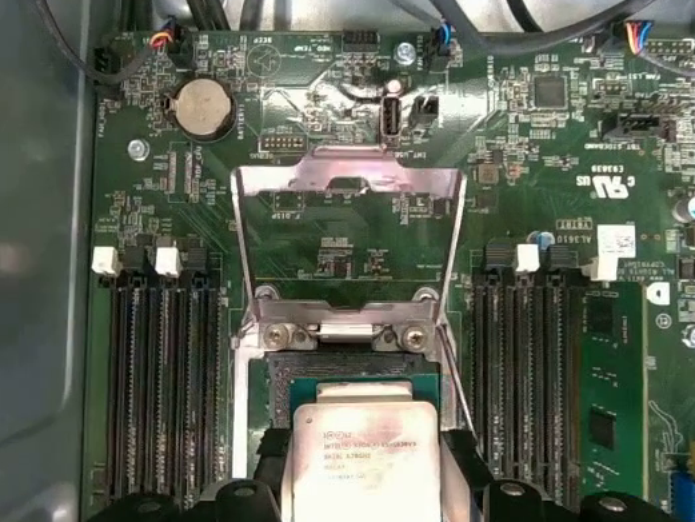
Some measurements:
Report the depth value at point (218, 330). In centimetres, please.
Roughly 18.2 cm from the viewpoint.
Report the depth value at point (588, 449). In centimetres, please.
Roughly 17.2 cm from the viewpoint.
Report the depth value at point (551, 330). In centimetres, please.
Roughly 18.1 cm from the viewpoint.
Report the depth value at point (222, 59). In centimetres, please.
Roughly 18.7 cm from the viewpoint.
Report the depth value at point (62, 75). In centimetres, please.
Roughly 16.8 cm from the viewpoint.
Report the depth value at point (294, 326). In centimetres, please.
Roughly 17.9 cm from the viewpoint.
